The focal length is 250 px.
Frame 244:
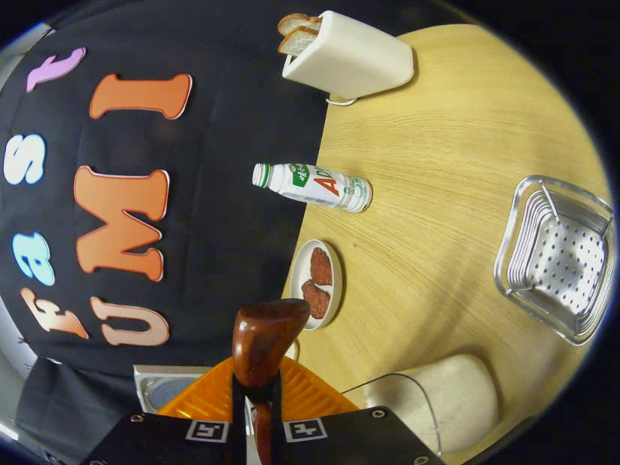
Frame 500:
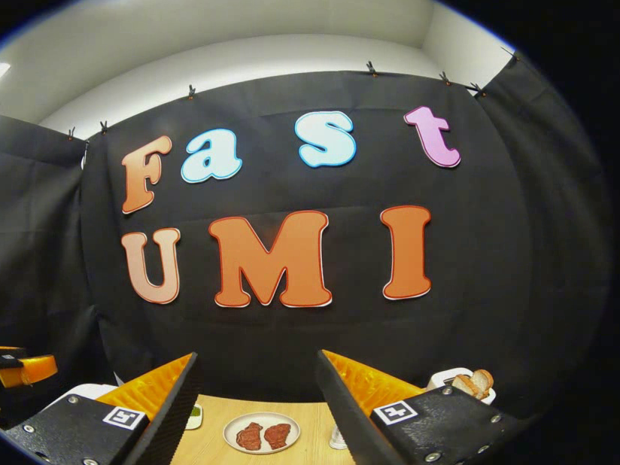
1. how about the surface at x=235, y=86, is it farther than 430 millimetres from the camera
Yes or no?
Yes.
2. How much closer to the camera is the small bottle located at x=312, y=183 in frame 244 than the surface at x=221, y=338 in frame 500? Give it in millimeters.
353
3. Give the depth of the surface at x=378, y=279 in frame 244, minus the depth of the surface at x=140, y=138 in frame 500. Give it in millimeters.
-456
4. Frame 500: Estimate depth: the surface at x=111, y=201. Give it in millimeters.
802
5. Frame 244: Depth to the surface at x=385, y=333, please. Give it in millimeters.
324
